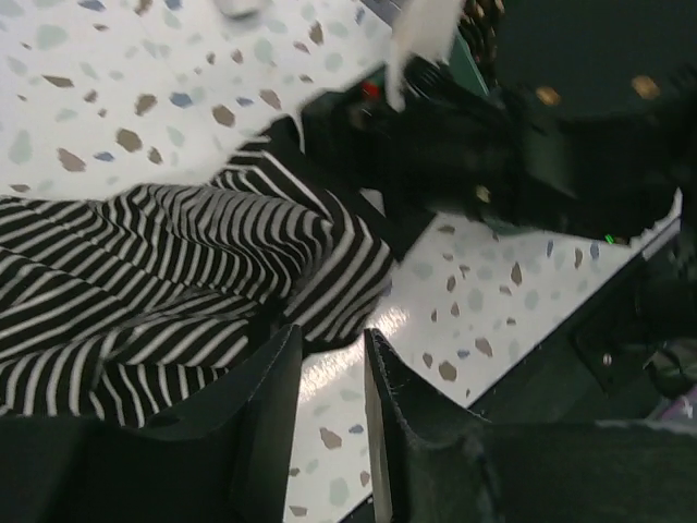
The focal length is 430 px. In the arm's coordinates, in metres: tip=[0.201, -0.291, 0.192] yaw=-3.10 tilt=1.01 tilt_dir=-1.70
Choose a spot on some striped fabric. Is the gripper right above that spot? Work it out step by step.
Striped fabric: pixel (136, 293)
Where the gripper would land: (279, 331)
Gap right in the image ≈ -0.096 m
Gap up in the image ≈ 0.024 m
Image right, in the arm's axes = (cos(yaw), sin(yaw)) = (cos(-3.10), sin(-3.10)) = (-0.999, -0.042)
Image up, in the arm's axes = (-sin(yaw), cos(yaw)) = (0.042, -0.999)
Move = gap right × image right + gap up × image up = -0.096 × (-0.999, -0.042) + 0.024 × (0.042, -0.999) = (0.097, -0.020) m
Target = tip + move = (0.201, -0.291) + (0.097, -0.020) = (0.298, -0.311) m
Length of the move = √(0.097² + (-0.020)²) = 0.099 m
Lined up (within 0.02 m)? 0.099 ≥ 0.02, so no
